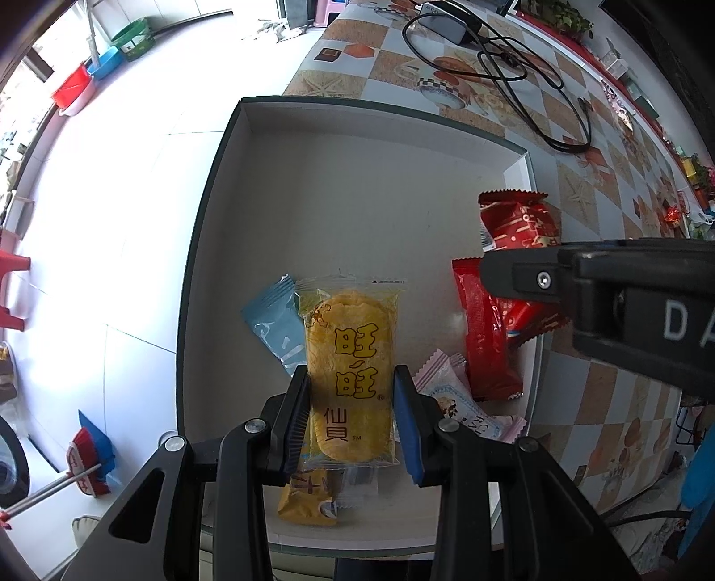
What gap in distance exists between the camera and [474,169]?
0.588 feet

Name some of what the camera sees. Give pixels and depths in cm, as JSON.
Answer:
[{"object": "yellow cracker pack", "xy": [346, 370], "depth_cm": 10.7}, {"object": "box", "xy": [357, 178], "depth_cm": 17.1}]

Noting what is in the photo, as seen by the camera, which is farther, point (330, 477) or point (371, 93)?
point (371, 93)

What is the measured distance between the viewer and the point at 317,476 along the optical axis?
0.145m

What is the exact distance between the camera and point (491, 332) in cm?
15.4

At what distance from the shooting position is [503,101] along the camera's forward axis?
0.192m

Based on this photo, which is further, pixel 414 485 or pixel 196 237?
pixel 414 485

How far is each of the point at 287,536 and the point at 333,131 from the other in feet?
0.938

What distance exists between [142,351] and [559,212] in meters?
0.366

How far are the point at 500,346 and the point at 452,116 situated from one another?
0.626ft

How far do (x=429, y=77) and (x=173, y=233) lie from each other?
0.262 meters

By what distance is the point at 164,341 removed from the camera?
161 millimetres

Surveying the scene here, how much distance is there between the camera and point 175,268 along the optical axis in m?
0.165

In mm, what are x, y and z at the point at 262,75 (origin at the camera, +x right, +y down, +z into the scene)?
(-82, -209, 176)

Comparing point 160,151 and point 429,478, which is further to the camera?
point 160,151

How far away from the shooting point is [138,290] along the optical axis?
0.161m

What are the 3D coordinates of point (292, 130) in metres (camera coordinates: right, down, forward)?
(-0.043, -0.127, 0.168)

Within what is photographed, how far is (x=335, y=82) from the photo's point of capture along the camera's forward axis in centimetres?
17.8
